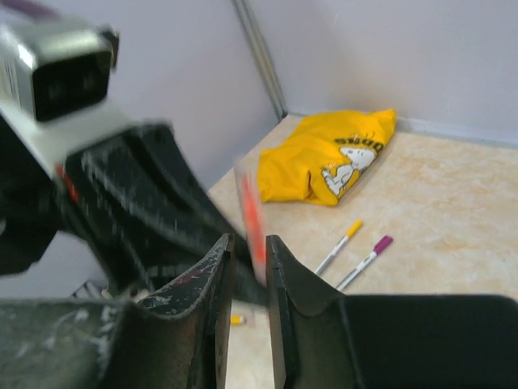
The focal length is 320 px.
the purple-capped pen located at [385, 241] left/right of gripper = Right
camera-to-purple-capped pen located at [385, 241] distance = 54 centimetres
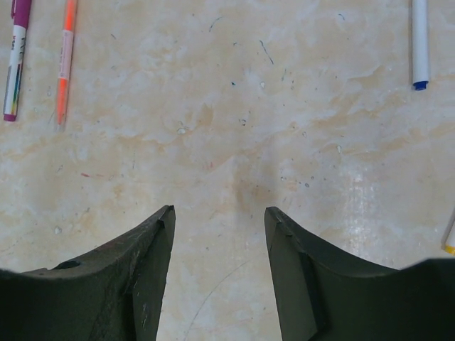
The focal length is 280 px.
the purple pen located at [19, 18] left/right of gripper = Left
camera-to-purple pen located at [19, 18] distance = 29 centimetres
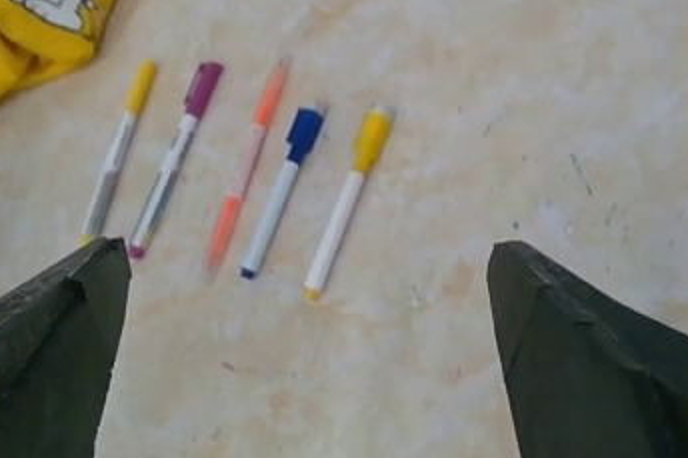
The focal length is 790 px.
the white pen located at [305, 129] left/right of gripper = Left
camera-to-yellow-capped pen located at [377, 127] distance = 43 centimetres
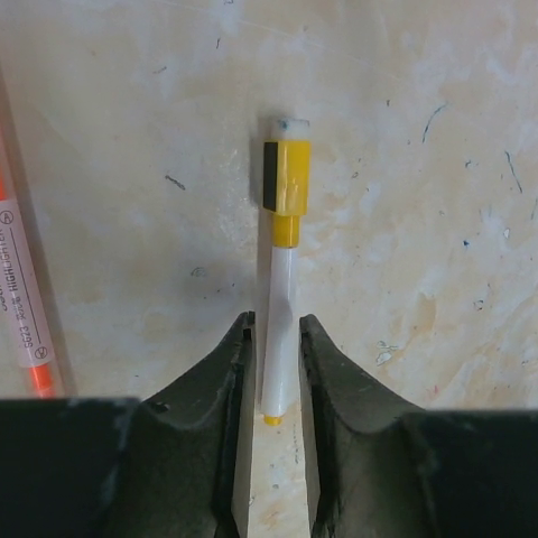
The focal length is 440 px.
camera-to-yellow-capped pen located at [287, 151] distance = 14 centimetres
